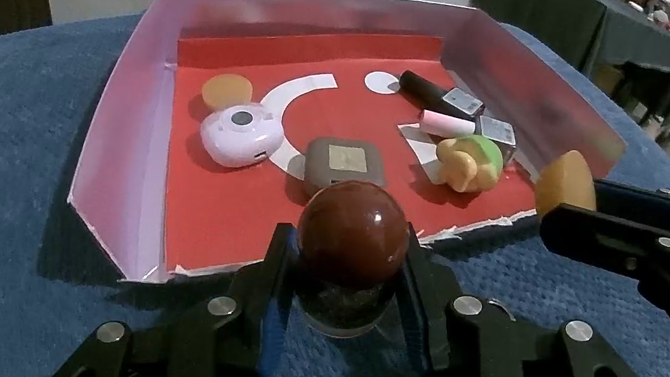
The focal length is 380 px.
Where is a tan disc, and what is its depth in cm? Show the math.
Pixel: (225, 91)
Edge pixels: (202, 97), (251, 84)
Span in the image = sqrt((251 - 202)**2 + (97 - 84)**2) = 51 px
Real span ~ 3.7 cm
Depth = focal length * real span / span in the image = 380 * 3.7 / 51 = 27.6 cm
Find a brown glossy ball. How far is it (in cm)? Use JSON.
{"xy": [353, 231], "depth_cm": 7.8}
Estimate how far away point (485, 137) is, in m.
0.240
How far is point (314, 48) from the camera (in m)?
0.331
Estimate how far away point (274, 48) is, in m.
0.318
